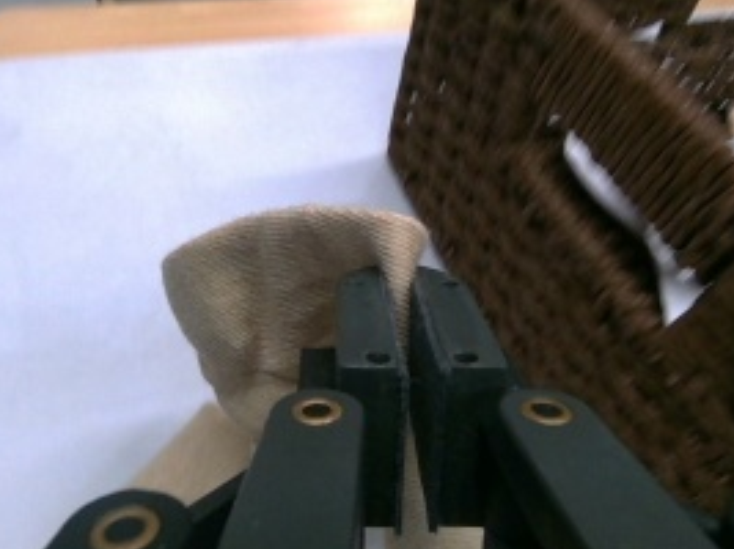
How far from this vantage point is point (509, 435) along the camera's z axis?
0.069 m

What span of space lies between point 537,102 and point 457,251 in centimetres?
7.9

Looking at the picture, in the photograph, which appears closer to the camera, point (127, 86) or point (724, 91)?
point (127, 86)

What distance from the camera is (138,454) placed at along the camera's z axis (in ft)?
0.642

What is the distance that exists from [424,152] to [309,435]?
214 millimetres

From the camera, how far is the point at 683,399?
0.512 ft

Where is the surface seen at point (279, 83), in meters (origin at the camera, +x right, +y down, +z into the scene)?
(-0.051, -0.110, 0.342)

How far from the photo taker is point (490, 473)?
0.259ft

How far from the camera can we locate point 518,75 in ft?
0.637

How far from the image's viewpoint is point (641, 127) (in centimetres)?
15.1

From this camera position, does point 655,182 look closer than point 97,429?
Yes

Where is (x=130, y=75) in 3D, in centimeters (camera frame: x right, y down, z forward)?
(-13.4, -11.2, 33.1)

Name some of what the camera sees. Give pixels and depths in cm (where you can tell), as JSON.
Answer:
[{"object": "basket", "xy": [636, 215]}, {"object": "beige sock", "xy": [284, 275], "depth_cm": 12.5}]

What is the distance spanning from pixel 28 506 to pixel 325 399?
0.521 ft

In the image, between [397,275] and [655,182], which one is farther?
[655,182]

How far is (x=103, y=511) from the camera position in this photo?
57mm

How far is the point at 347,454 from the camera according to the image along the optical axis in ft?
0.210

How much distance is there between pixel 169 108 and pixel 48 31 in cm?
11.9
